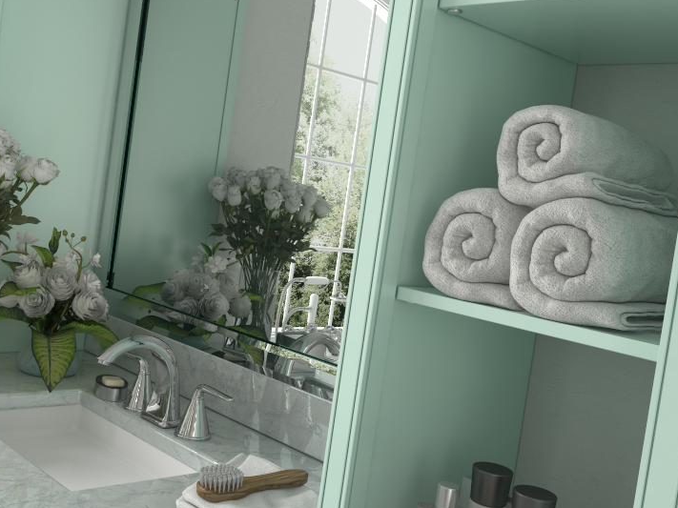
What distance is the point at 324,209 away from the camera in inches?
74.0

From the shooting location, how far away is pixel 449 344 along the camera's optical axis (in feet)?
4.37

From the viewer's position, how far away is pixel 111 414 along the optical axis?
201cm

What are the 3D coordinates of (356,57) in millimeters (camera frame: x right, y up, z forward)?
(37, 428, 1837)

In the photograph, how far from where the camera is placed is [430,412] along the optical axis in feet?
4.33

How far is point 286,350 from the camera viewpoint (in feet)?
6.31

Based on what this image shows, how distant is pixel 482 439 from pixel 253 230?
841 mm

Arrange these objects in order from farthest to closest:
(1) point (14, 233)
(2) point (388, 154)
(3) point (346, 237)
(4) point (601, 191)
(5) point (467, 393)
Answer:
(1) point (14, 233)
(3) point (346, 237)
(5) point (467, 393)
(2) point (388, 154)
(4) point (601, 191)

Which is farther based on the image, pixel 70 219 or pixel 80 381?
pixel 70 219

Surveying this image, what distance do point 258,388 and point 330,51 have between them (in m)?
0.79

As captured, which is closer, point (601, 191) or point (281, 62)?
point (601, 191)

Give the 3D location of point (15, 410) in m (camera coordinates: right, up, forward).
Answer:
(-0.78, -0.38, 1.99)

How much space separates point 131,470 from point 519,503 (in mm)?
1049

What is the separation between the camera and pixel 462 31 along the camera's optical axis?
124cm

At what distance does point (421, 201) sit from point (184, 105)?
122 cm

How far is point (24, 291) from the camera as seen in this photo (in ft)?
6.77

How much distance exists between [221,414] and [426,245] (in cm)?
106

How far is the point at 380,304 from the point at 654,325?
35 cm

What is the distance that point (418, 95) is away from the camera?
119 centimetres

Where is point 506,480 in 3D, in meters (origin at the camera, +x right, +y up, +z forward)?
(0.24, -0.32, 1.22)

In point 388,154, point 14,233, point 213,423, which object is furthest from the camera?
point 14,233

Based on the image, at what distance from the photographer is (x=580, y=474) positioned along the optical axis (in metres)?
1.44

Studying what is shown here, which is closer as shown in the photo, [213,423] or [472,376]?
[472,376]
